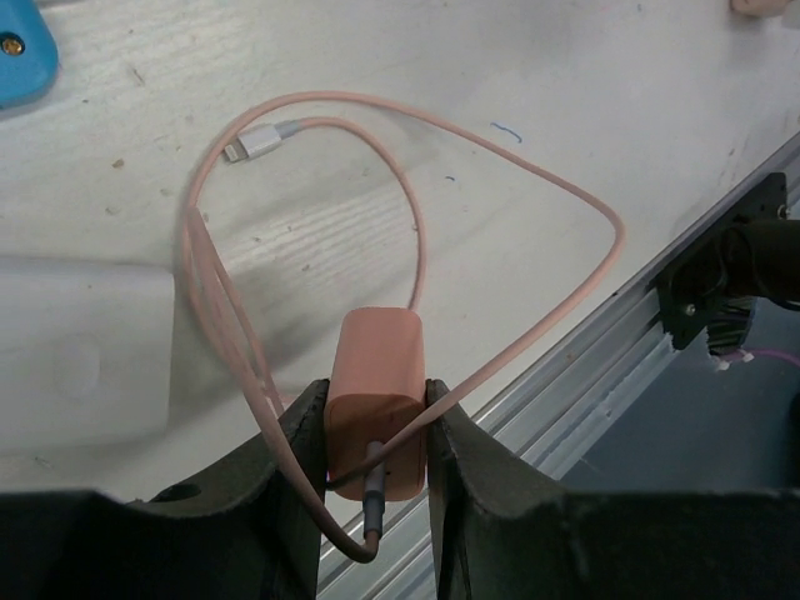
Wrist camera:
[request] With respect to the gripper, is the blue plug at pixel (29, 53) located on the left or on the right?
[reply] Left
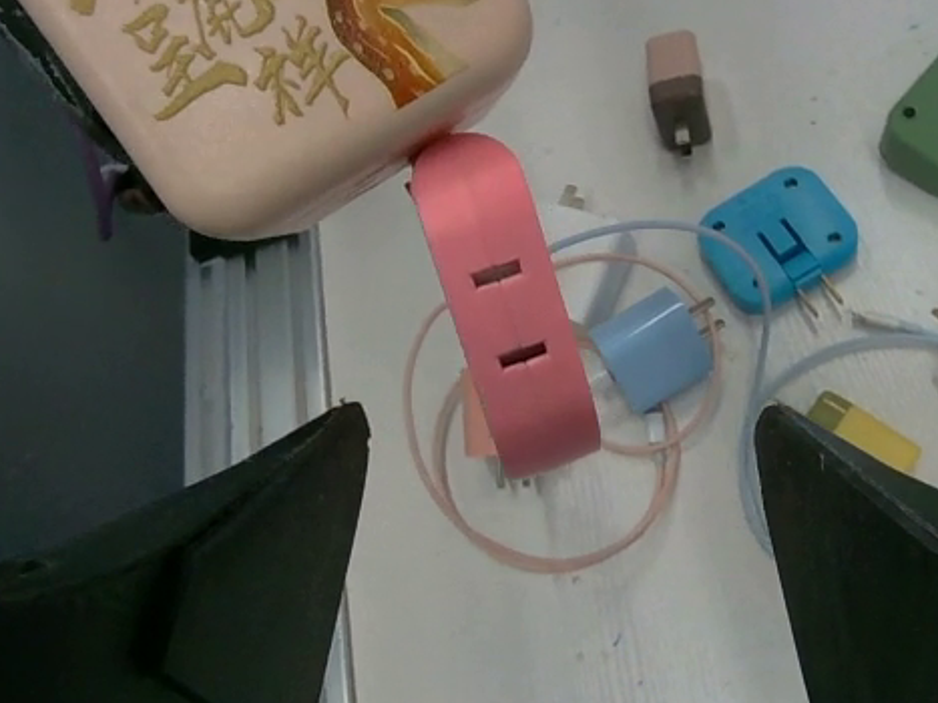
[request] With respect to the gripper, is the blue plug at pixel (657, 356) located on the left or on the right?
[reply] Right
